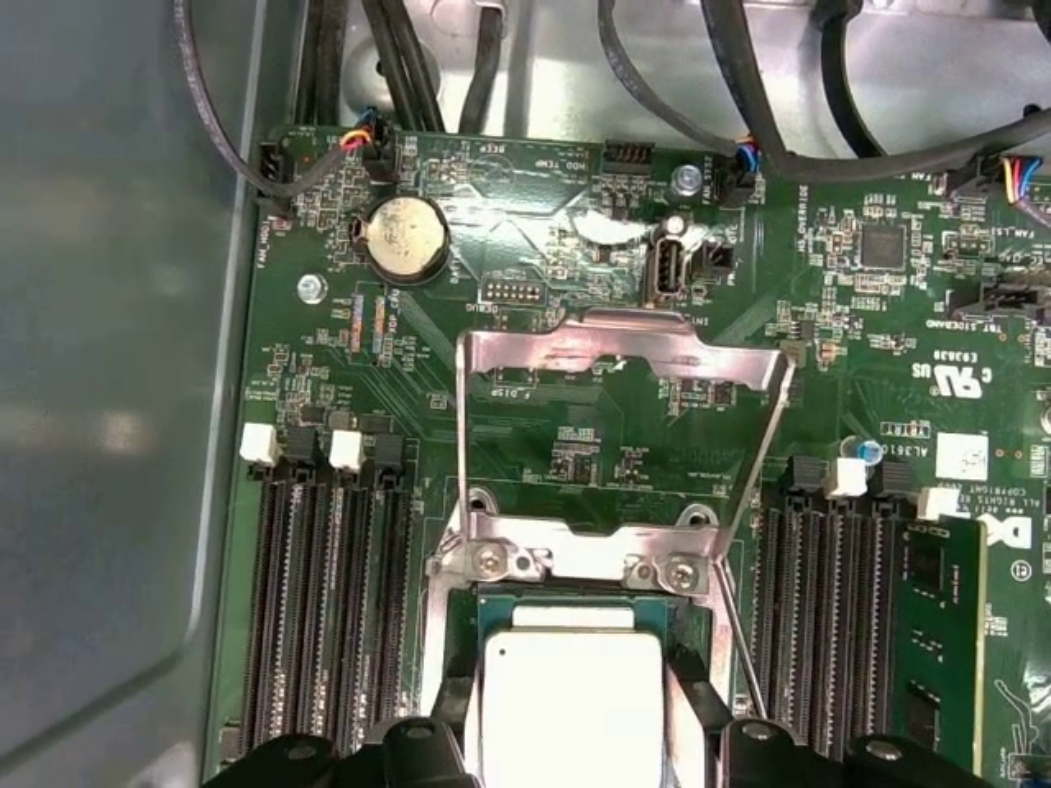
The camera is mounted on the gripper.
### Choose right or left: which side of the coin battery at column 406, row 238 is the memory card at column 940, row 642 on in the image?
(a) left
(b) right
b

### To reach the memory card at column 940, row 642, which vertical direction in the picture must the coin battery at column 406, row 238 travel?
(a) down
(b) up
a

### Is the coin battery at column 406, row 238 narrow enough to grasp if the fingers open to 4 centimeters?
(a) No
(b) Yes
b

